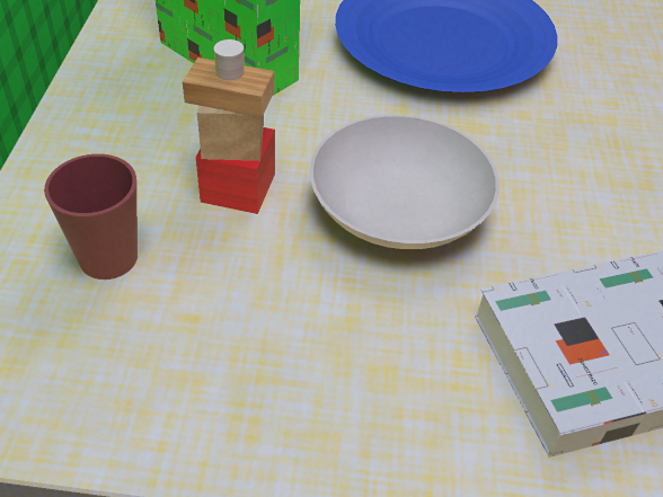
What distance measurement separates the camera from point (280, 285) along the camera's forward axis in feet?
1.97

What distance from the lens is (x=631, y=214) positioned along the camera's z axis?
26.36 inches

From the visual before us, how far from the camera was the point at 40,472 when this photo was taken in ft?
1.60

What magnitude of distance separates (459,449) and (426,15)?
1.701 ft

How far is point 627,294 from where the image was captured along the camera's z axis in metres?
0.57

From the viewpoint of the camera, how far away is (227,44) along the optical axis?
570 mm

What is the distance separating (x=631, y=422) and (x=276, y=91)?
0.44 m

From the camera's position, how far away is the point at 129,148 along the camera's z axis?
0.70m

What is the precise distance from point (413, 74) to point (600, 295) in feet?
1.02

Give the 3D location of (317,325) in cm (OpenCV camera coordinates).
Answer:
(-1.1, 5.6, 57.6)

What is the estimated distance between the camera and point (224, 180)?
62.9 cm

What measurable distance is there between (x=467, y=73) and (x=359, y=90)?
0.11 meters

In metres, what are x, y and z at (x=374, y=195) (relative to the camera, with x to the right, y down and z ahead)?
(0.037, -0.045, 0.665)

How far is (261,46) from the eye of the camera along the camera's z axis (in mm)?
702

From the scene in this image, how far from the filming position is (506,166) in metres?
0.70

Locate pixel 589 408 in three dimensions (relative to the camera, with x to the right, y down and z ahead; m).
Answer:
(0.163, 0.102, 0.506)
